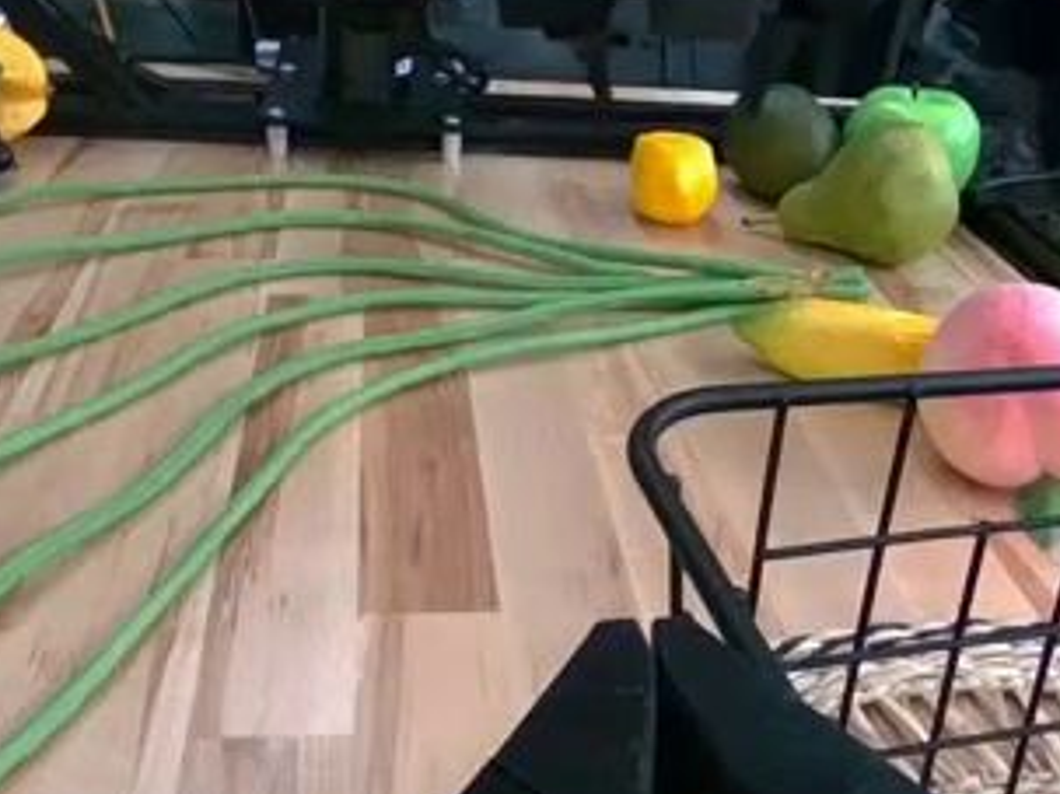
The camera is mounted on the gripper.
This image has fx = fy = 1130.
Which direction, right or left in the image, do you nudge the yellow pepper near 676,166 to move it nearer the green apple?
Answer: right
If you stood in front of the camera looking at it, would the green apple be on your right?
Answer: no
